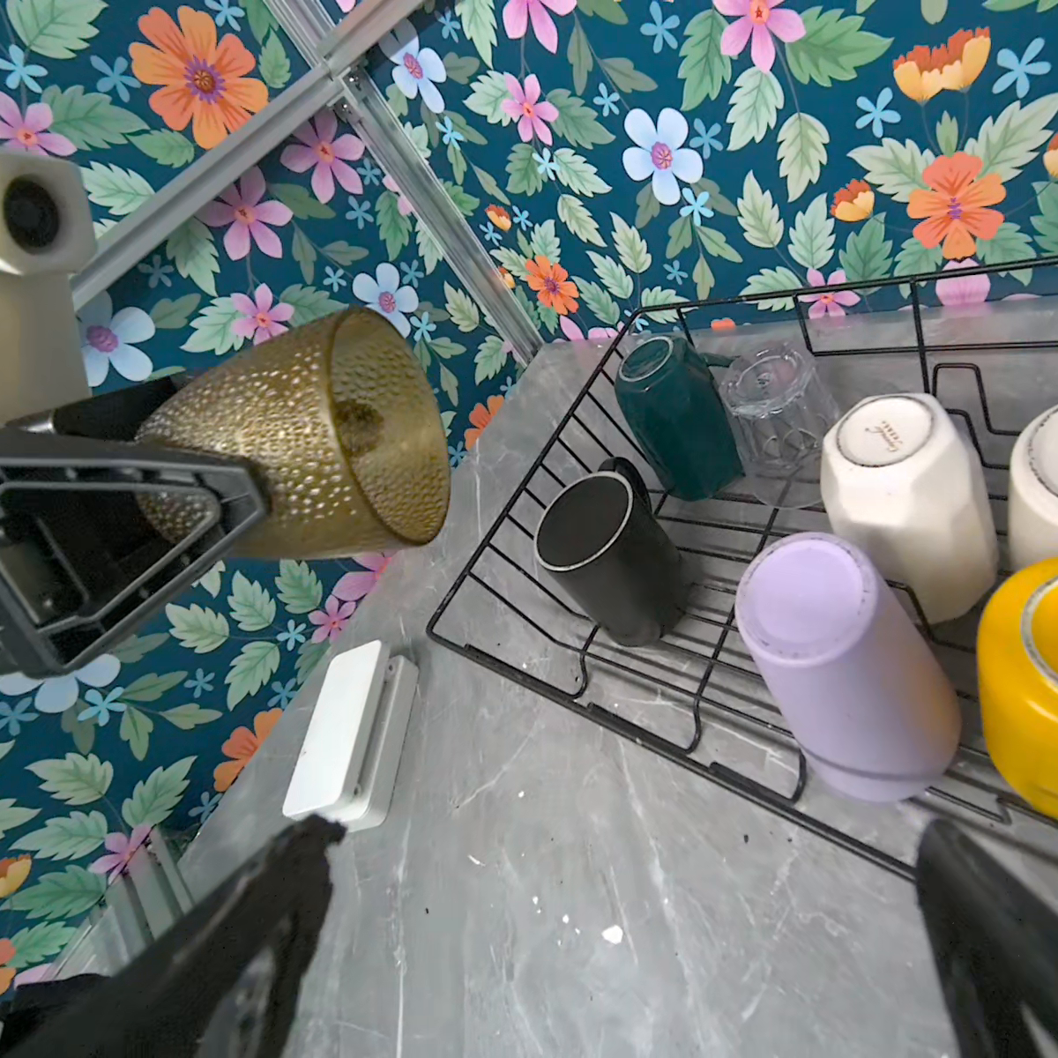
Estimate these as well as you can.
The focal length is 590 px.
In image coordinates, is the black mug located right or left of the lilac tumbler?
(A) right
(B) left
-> B
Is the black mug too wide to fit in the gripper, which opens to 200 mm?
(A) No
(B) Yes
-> A
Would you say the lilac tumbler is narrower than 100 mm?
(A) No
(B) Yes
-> B
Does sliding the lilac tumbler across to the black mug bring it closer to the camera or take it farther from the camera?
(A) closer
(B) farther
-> B
